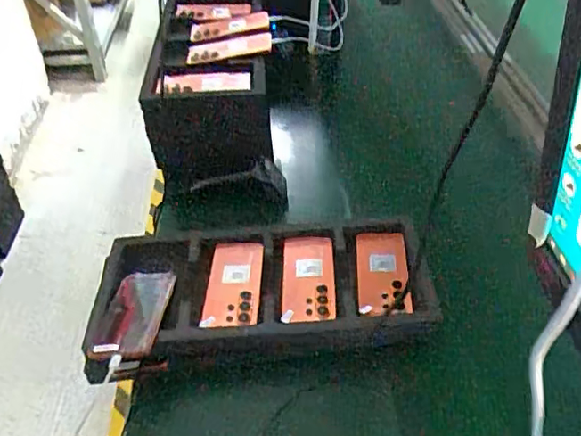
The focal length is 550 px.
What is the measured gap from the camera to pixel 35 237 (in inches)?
85.99

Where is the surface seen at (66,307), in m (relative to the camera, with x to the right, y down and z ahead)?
(-0.725, 0.289, 1.880)

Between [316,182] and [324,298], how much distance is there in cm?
70.5

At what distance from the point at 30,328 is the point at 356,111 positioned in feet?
4.09

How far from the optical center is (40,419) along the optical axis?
157.8 centimetres

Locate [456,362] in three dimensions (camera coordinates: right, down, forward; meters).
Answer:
(0.222, 0.192, 0.724)

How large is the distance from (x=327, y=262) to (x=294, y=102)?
0.59m

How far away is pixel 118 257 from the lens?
90.1cm

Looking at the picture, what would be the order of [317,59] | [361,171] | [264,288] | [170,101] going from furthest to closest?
[361,171] > [317,59] > [170,101] > [264,288]

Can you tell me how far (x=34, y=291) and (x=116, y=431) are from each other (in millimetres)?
625

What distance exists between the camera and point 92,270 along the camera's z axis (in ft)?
6.57

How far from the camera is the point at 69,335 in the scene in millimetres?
1801

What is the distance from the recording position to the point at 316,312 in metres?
0.82

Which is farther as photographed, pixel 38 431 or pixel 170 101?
pixel 38 431

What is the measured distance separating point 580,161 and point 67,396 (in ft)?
5.42

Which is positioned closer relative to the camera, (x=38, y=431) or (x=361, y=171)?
(x=361, y=171)

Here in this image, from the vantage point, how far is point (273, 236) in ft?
3.11

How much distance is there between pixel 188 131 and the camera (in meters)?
1.05

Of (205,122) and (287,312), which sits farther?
(205,122)

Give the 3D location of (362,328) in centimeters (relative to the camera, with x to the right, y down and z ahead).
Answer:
(10.2, 15.6, 77.6)

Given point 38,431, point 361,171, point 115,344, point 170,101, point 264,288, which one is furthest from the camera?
point 38,431

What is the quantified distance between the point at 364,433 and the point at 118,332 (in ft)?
1.17

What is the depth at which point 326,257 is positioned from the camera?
0.89m
